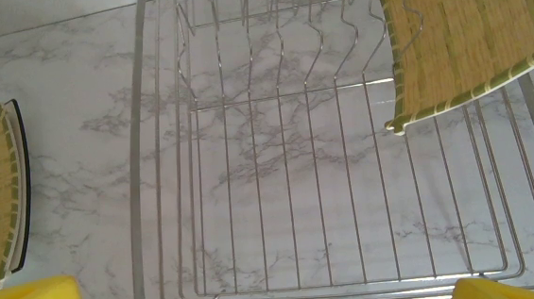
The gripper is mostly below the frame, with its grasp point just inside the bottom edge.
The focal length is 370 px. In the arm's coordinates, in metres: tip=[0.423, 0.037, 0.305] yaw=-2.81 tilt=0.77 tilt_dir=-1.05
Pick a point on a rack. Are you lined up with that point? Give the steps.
Rack: pixel (298, 213)
Going straight down, the gripper lands at: (322, 283)
Offset right in the image ≈ -0.021 m
Offset up in the image ≈ 0.069 m
Image right, in the arm's axes = (cos(yaw), sin(yaw)) = (cos(-2.81), sin(-2.81)) = (-0.946, -0.326)
Image up, in the arm's axes = (-sin(yaw), cos(yaw)) = (0.326, -0.946)
Move = offset right × image right + offset up × image up = -0.021 × (-0.946, -0.326) + 0.069 × (0.326, -0.946) = (0.042, -0.058) m
New position = tip + move = (0.423, 0.037) + (0.042, -0.058) = (0.465, -0.021) m
Length of the move = √(0.042² + (-0.058)²) = 0.072 m
Lined up (within 0.02 m)? 0.072 ≥ 0.02, so no
